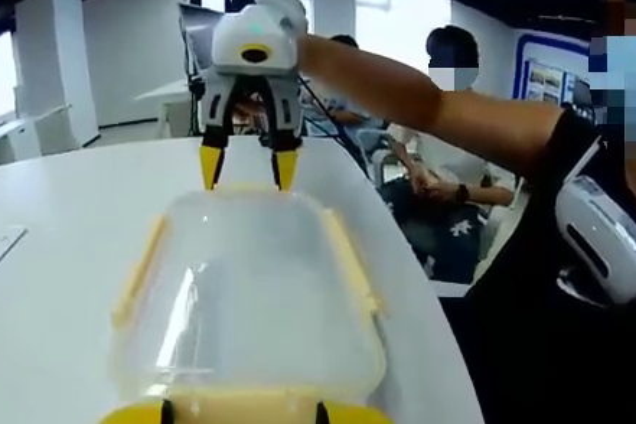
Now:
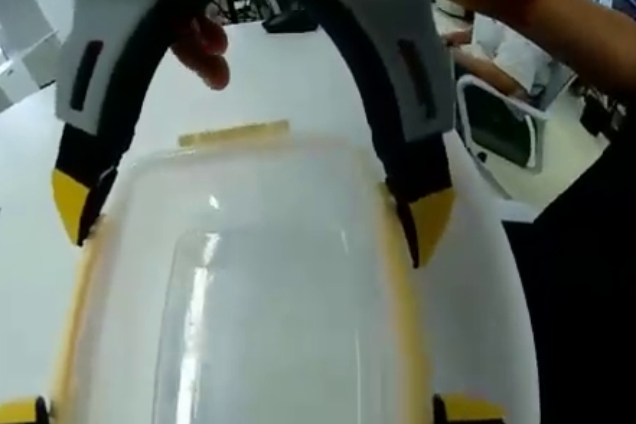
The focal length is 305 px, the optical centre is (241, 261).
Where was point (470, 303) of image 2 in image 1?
[400, 312]
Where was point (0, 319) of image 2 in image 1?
[19, 304]
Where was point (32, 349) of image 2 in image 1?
[51, 327]
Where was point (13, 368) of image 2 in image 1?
[27, 339]
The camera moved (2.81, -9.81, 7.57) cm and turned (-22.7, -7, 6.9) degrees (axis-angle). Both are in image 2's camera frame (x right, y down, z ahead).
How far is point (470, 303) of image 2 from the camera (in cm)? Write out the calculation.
In image 1: (400, 312)
Lens distortion: too large to triangulate
Depth by eye ≈ 15.8 cm
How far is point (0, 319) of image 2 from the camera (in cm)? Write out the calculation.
In image 1: (19, 304)
Lens distortion: too large to triangulate
Depth by eye ≈ 23.3 cm
